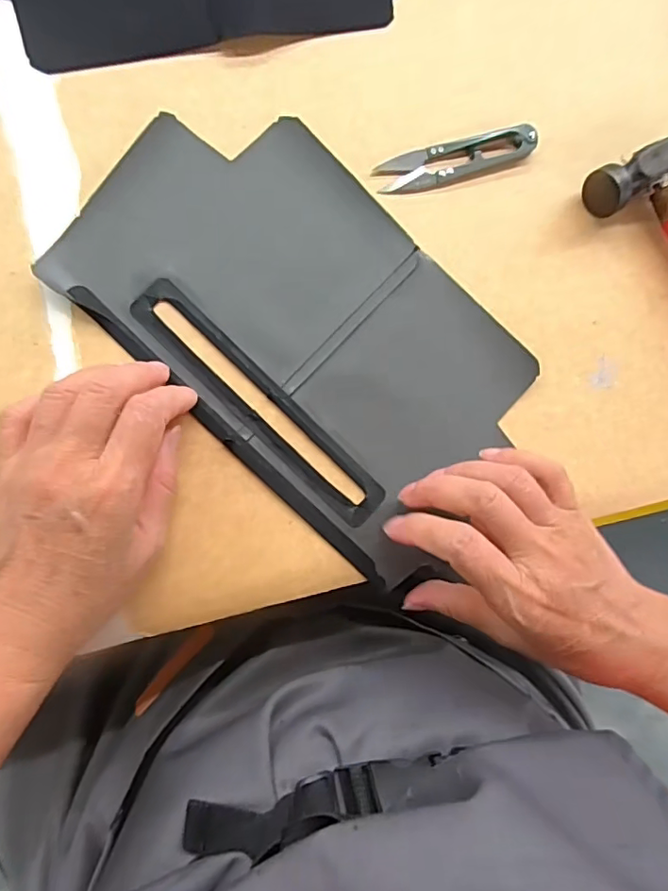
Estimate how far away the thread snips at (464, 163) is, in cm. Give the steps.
Edge pixels: (370, 175), (536, 130)
Actual size ≈ 10.4 cm
Size in pixels = sqrt((536 - 370)^2 + (175 - 130)^2) = 172 px
Focal length ≈ 540 px
Depth = focal length * actual size / size in pixels = 540 * 10.4 / 172 = 32.7 cm
